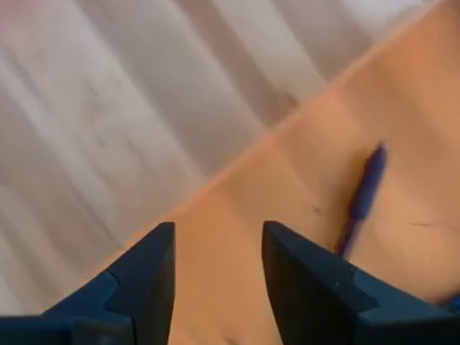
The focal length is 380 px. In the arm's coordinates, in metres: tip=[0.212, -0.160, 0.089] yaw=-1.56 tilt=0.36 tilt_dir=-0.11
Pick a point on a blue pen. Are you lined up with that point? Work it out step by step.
Blue pen: at (363, 200)
Going straight down, the gripper lands at: (199, 205)
Error right in the image ≈ 0.089 m
Error up in the image ≈ 0.003 m
Image right, in the arm's axes = (cos(yaw), sin(yaw)) = (cos(-1.56), sin(-1.56)) = (0.011, -1.000)
Image up, in the arm's axes = (-sin(yaw), cos(yaw)) = (1.000, 0.011)
Move = error right × image right + error up × image up = 0.089 × (0.011, -1.000) + 0.003 × (1.000, 0.011) = (0.004, -0.089) m
Target = tip + move = (0.212, -0.160) + (0.004, -0.089) = (0.216, -0.249) m
Distance to move = √(0.004² + (-0.089)²) = 0.089 m
Lined up (within 0.02 m)? 0.089 ≥ 0.02, so no
